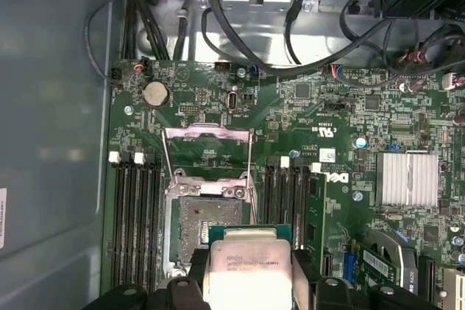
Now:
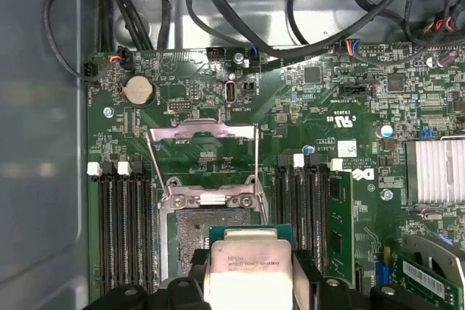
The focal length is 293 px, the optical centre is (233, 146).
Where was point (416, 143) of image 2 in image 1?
[384, 154]
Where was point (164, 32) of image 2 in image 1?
[180, 44]
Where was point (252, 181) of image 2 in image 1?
[245, 177]
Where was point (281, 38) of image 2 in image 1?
[279, 57]
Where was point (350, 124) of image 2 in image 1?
[331, 135]
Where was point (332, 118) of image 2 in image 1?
[317, 129]
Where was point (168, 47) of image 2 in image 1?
[182, 58]
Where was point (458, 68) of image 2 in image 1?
[425, 94]
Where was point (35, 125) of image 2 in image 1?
[72, 118]
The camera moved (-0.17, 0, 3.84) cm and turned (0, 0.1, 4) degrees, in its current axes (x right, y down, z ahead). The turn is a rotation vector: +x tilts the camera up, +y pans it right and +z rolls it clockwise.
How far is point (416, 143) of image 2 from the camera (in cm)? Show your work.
Match in image 1: (384, 154)
Lens distortion: small
Without the rotation = (384, 154) rotated by (0, -0.1, -4) degrees = (384, 143)
Disparity in x = 384 − 416 = -32 px
Pixels from centre = 384 − 233 = 151 px
Depth = (focal length × move right − pixels from centre × move ahead) ÷ disparity = (293 × (-0.17) − 151 × 3.84) ÷ (-32) = (-49.81 − 579.84) ÷ (-32) = -629.65 ÷ (-32) = 19.7 cm
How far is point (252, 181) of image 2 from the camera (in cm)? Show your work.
Match in image 1: (245, 177)
Lens distortion: small
Without the rotation = (245, 177) rotated by (0, -0.1, -4) degrees = (247, 176)
Disparity in x = 247 − 252 = -5 px, too small to triangulate
Depth by eye ≈ 20.5 cm
